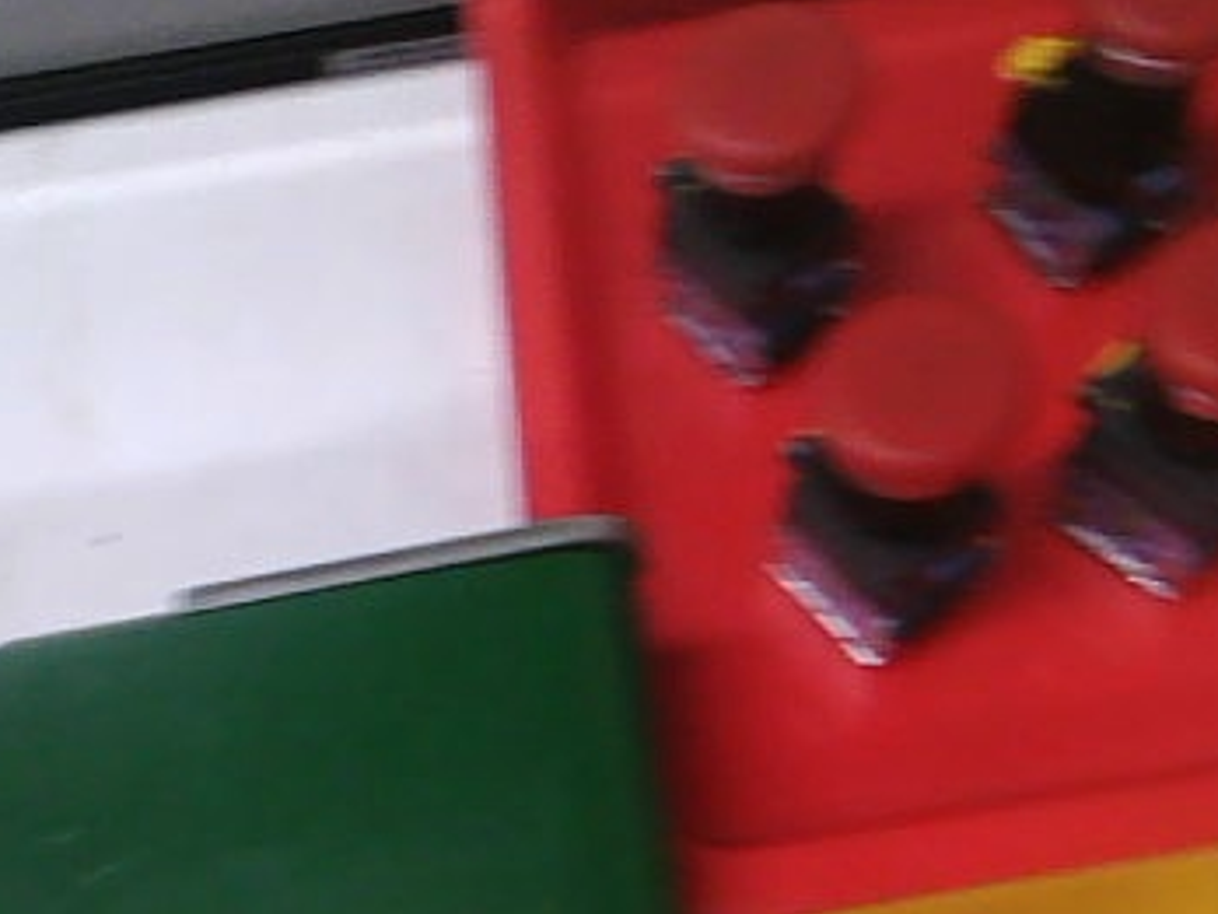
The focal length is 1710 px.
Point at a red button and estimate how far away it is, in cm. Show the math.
Position in the image: (764, 92)
Opposite edges: (764, 5), (764, 190)
Size in pixels = 190 − 5 = 185 px
Actual size ≈ 3.6 cm
Distance = focal length × actual size / size in pixels = 1710 × 3.6 / 185 = 33.3 cm
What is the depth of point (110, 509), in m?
0.39
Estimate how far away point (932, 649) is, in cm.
35.4
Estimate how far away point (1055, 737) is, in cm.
34.5
